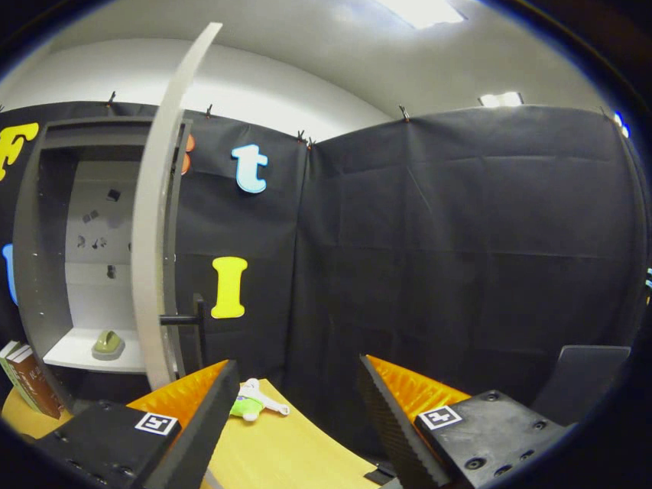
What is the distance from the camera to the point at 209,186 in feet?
3.382

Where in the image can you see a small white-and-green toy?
(253, 403)

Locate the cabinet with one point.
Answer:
[47, 263]

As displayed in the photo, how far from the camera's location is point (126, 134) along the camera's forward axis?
360 mm

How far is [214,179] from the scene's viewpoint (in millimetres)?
1047

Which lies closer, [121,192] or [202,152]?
[121,192]

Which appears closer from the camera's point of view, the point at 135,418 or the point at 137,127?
the point at 135,418

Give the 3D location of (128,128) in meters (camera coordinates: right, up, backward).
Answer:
(-0.414, 0.301, -0.358)

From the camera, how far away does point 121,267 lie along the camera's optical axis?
21.61 inches

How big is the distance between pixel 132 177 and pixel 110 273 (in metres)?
0.345

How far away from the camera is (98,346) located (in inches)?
14.21

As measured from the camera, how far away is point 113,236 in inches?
21.36

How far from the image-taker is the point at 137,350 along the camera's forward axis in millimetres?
434

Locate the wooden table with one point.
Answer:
(275, 461)

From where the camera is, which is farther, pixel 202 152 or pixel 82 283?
pixel 202 152

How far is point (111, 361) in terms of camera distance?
0.336 metres

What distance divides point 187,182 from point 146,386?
941 mm

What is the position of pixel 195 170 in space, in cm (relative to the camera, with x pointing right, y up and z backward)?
(-58.3, 40.1, -98.6)

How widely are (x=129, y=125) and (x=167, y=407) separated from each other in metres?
0.594

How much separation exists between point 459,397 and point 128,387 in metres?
0.793
